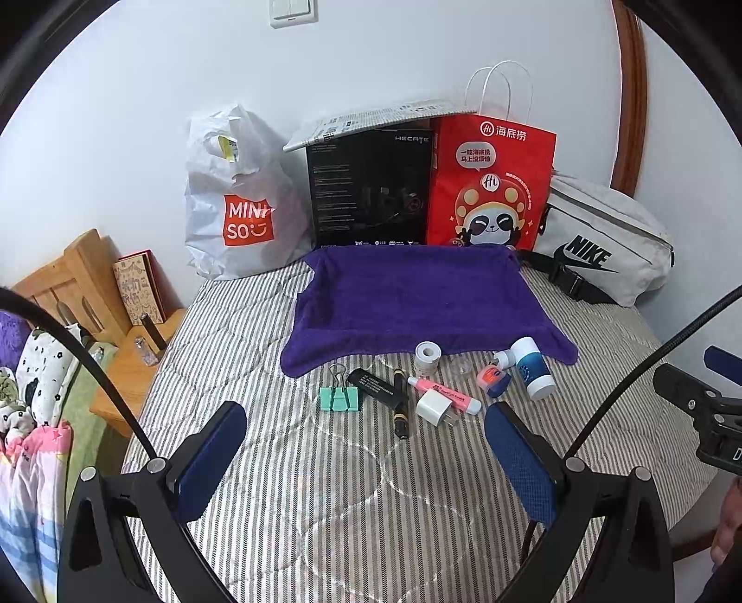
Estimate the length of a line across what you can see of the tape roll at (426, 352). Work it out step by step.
True size ≈ 3.8 cm
Edge pixels: (428, 341), (428, 374)
Size in pixels = 374 − 341 = 33 px
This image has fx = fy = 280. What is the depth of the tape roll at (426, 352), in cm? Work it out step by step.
Distance = focal length × true size / size in pixels = 280 × 3.8 / 33 = 32.2 cm
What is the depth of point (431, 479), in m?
0.239
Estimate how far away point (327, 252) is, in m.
0.477
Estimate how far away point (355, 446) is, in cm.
27.1
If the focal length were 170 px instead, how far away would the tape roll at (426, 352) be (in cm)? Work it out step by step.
Distance = focal length × true size / size in pixels = 170 × 3.8 / 33 = 19.6 cm
